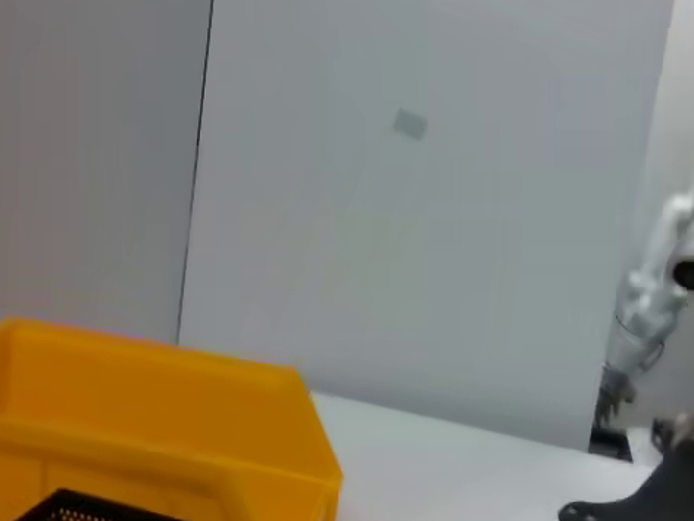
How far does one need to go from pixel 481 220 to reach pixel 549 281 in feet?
0.27

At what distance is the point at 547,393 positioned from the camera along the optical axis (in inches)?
32.80

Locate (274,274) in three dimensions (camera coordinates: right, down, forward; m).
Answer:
(-0.070, 0.014, 0.860)

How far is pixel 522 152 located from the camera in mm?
797

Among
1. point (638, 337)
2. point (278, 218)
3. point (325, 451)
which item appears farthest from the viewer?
point (638, 337)

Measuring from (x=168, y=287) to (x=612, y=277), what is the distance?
1.333 feet

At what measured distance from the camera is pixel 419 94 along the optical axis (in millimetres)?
805

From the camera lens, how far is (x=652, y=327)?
6.393ft

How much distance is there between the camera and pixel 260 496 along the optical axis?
52.3cm

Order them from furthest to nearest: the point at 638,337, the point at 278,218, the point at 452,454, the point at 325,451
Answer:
1. the point at 638,337
2. the point at 278,218
3. the point at 452,454
4. the point at 325,451

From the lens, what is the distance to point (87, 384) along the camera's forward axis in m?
0.54

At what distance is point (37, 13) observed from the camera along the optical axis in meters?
0.57

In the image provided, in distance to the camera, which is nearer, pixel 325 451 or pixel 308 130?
pixel 325 451

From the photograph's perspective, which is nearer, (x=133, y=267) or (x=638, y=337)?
(x=133, y=267)

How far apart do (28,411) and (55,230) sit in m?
0.14

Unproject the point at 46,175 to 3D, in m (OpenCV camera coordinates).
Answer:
(-0.206, -0.058, 0.610)

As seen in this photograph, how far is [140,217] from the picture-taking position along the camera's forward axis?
2.504 feet

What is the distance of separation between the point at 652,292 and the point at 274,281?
132.8 cm

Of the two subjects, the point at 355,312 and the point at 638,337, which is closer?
the point at 355,312

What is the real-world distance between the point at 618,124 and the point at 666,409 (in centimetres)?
208.6

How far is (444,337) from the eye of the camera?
0.84m

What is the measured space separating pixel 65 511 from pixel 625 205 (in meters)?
0.57

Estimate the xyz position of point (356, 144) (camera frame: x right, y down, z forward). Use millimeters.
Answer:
(9, -107, 824)
